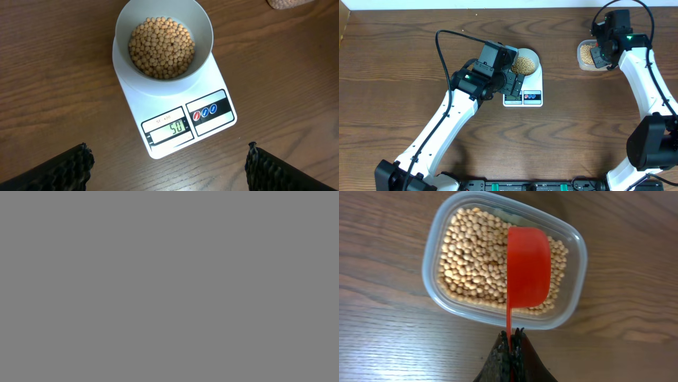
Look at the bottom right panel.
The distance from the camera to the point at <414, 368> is 0.218 m.
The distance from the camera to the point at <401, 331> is 0.210 m.
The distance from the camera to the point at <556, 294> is 0.206 m.
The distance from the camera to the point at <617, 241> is 0.290 m.
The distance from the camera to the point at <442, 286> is 0.161 m.
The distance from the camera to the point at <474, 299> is 0.174 m.
